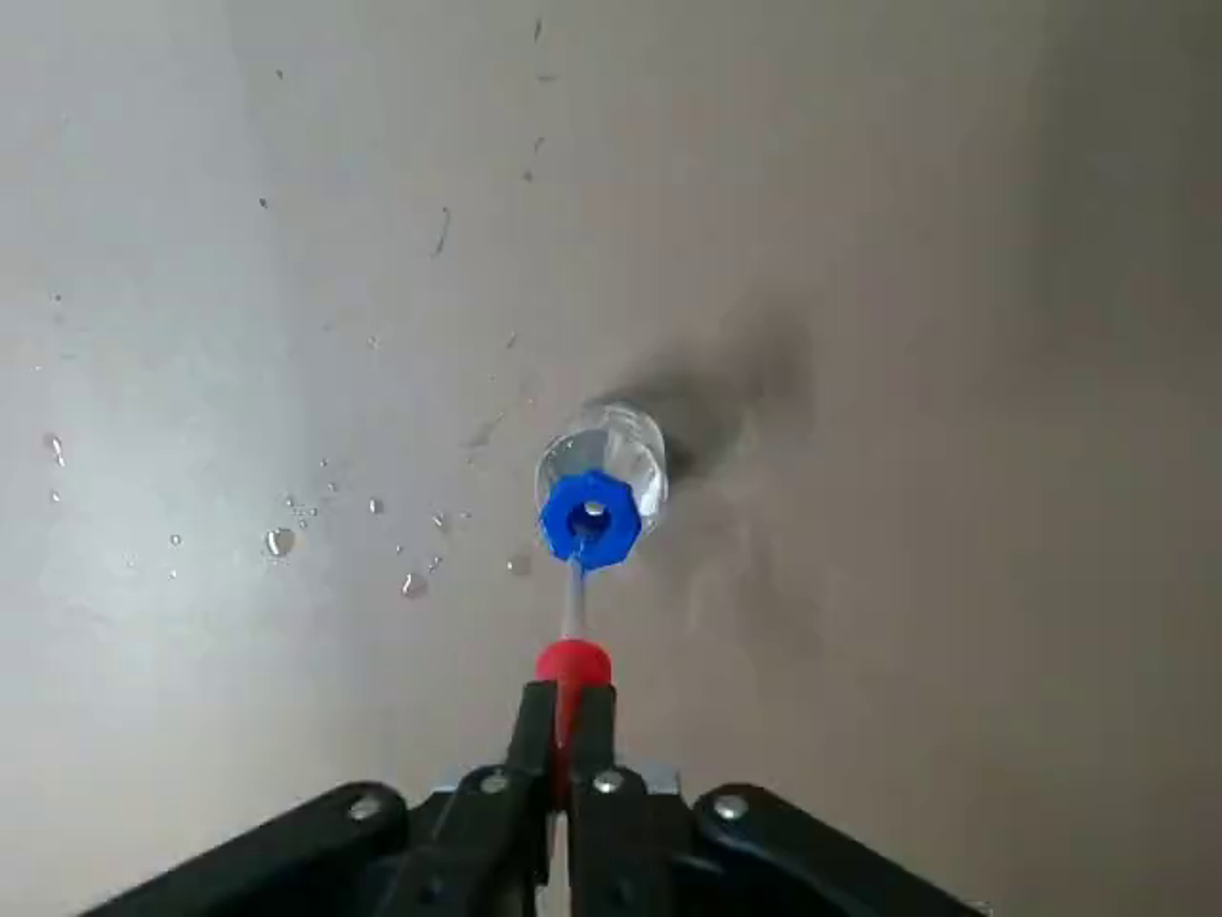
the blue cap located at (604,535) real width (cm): 3.4
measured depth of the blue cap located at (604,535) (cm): 26.6
